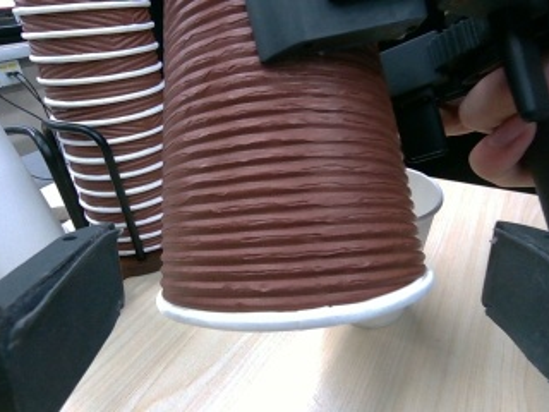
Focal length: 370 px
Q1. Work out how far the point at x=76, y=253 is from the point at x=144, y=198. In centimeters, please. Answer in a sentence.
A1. It's about 21.4 cm.

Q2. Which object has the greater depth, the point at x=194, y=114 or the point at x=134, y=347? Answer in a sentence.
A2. It would be the point at x=134, y=347.

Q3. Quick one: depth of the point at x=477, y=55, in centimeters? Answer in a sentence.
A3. It's about 12.6 cm away.

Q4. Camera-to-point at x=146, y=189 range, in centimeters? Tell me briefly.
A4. Maybe 28.7 cm.

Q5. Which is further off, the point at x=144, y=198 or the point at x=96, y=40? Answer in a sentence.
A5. The point at x=144, y=198 is further.

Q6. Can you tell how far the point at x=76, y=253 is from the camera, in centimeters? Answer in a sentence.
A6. The depth is 8.4 cm.

